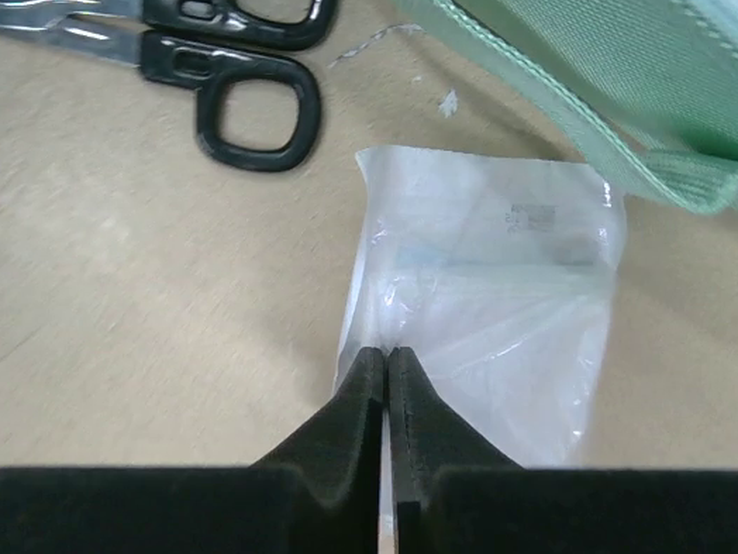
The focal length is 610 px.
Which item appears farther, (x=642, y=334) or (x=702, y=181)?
(x=642, y=334)

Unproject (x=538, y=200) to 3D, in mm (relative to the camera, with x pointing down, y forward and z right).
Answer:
(-22, 175, 49)

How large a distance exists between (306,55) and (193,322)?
8.2cm

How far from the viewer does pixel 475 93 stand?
0.560 feet

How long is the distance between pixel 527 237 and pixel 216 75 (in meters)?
0.096

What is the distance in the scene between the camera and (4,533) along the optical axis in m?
0.033

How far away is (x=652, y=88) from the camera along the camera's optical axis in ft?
0.411

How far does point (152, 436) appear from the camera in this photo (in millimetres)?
192

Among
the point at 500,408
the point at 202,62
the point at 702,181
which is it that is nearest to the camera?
the point at 702,181

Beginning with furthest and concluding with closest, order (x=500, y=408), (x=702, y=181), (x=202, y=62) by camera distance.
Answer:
(x=500, y=408) → (x=202, y=62) → (x=702, y=181)

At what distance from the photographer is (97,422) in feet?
0.623

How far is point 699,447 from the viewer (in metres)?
0.209

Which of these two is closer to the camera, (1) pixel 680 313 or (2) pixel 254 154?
(2) pixel 254 154

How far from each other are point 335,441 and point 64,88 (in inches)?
5.11

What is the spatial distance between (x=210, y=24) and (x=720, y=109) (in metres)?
0.120

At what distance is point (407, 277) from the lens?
0.550 feet

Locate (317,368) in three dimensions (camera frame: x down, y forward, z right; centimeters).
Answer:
(2.8, 19.0, -1.6)

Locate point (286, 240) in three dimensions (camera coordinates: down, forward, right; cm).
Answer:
(-1.0, 17.8, -2.4)

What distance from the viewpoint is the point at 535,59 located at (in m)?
0.152

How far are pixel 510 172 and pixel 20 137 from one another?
0.437 feet

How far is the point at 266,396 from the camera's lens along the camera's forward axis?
0.628 ft

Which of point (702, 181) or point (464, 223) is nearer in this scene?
point (702, 181)
